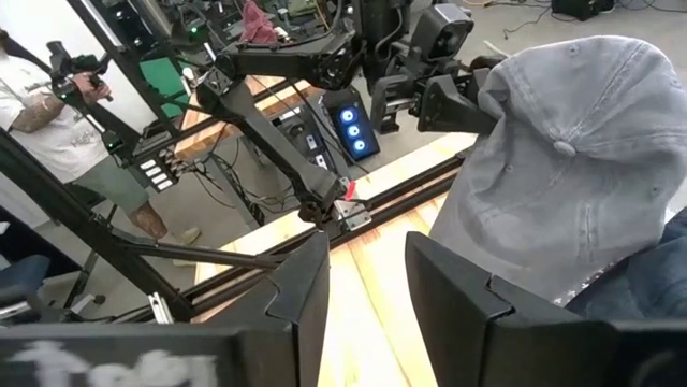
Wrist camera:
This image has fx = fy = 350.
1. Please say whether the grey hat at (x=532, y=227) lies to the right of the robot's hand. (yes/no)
yes
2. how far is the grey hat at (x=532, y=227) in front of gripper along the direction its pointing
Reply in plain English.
Estimated 163 millimetres.
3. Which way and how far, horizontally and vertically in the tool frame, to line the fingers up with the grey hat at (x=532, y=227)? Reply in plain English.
Move 148 millimetres right and 74 millimetres down.
